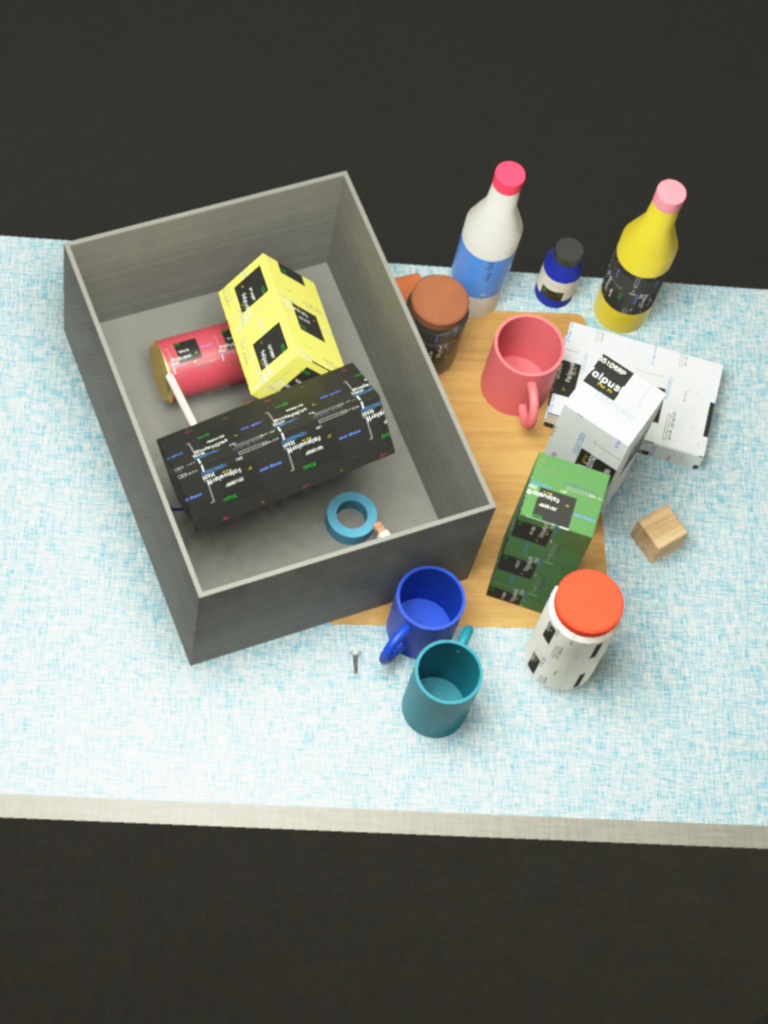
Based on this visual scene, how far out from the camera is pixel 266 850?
1.87 meters

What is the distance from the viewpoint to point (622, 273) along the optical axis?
2323 mm

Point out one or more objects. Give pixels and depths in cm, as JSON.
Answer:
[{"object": "pen", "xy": [181, 400], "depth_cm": 222.7}, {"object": "box", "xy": [547, 531], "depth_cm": 209.9}]

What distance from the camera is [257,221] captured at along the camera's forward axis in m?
2.27

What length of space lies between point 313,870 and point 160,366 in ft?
1.94

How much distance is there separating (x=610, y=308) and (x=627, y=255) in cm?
9.9

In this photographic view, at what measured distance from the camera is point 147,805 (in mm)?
1812

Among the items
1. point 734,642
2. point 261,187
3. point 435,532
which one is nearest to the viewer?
point 435,532

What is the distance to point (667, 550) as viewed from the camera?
90.08 inches

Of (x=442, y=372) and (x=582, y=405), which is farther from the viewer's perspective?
(x=442, y=372)

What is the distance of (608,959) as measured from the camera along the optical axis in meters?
2.20

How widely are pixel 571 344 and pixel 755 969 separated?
67.8cm

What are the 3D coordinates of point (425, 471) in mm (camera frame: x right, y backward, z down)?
(43, -2278, -42)

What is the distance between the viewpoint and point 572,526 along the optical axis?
6.843ft

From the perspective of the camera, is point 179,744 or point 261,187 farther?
point 261,187

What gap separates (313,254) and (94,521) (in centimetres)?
38.5

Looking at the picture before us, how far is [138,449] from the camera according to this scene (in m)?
2.11

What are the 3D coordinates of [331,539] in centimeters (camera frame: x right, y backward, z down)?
(-5.4, -225.9, 2.8)
